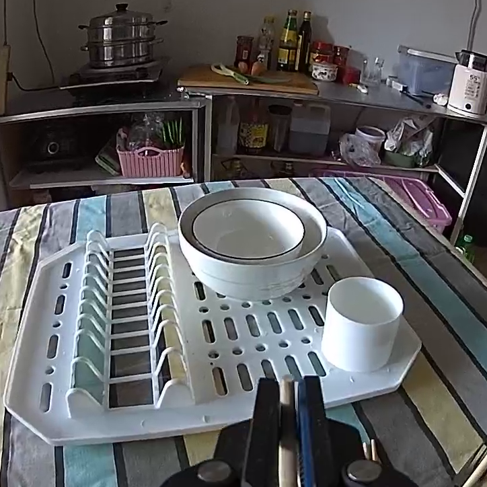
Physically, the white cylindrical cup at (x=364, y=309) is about 89 mm in length.
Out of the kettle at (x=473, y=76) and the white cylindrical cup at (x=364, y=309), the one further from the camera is the kettle.
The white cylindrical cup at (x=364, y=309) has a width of 63 mm.
